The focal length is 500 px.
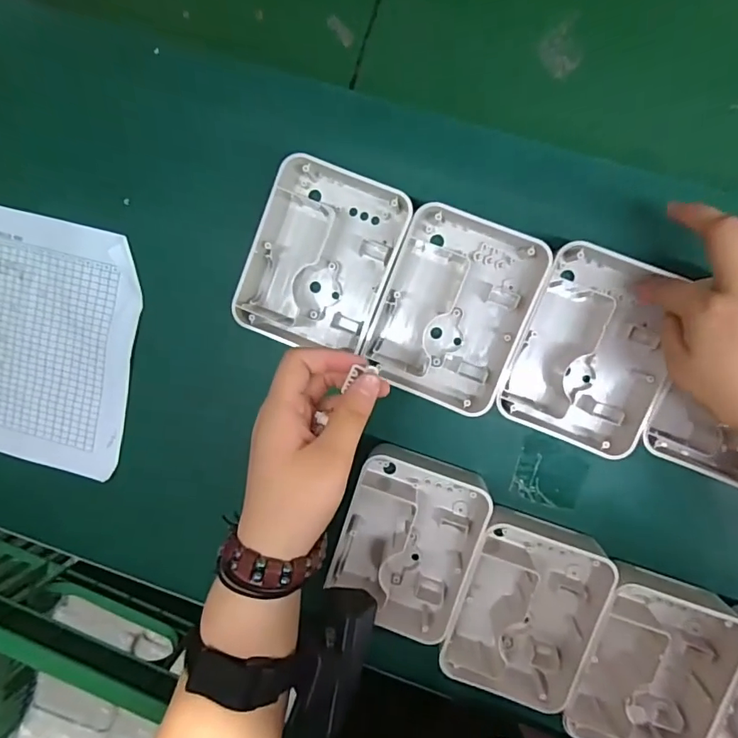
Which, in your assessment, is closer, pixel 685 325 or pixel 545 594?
pixel 685 325

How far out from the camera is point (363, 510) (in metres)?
0.406

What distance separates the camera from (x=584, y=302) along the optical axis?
0.360m

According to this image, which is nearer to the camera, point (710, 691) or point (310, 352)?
point (310, 352)

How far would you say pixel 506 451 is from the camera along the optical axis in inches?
15.51

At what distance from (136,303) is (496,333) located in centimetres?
28.7

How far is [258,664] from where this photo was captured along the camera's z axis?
0.832 ft

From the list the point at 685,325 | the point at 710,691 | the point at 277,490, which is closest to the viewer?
the point at 277,490

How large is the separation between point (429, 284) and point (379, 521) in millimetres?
191

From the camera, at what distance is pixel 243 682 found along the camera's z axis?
249mm

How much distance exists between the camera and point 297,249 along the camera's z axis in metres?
0.389

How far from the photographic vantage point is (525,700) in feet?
1.229

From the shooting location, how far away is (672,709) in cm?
38.9

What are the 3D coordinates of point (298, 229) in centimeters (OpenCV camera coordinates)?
(-5.4, -10.7, 38.8)

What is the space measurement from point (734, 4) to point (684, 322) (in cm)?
23.3

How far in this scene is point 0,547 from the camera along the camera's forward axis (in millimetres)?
481

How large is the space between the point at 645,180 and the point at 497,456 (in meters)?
0.232

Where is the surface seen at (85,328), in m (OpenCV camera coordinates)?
(-0.236, -0.034, 0.418)

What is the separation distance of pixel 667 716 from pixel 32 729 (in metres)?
0.881

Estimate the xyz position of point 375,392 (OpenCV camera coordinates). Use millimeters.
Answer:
(4, 13, 271)

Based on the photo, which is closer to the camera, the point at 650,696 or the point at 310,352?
the point at 310,352

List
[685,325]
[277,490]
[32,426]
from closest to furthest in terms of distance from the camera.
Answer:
[277,490]
[685,325]
[32,426]
